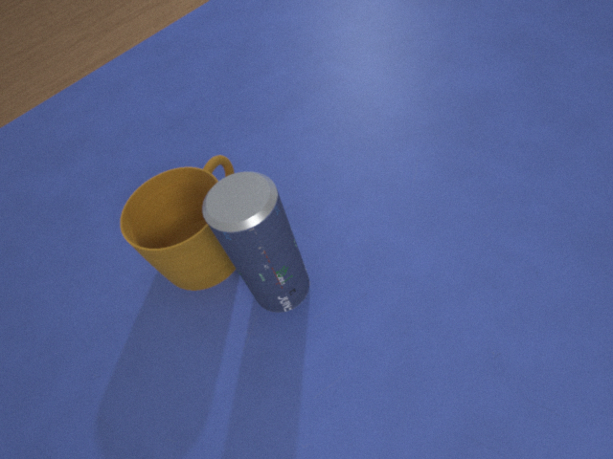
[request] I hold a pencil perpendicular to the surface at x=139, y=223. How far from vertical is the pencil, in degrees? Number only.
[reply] 89
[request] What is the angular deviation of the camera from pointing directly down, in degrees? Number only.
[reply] 37
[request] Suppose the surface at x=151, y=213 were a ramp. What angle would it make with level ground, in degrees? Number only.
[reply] 88
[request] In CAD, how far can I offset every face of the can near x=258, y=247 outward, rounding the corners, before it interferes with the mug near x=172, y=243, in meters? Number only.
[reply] 0.025
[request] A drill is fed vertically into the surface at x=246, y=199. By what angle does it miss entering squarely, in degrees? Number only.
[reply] 0
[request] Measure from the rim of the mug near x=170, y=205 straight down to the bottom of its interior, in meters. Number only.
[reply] 0.076
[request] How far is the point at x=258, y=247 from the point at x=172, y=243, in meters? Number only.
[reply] 0.190
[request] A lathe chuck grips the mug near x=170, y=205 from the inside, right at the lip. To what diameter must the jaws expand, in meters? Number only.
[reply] 0.091
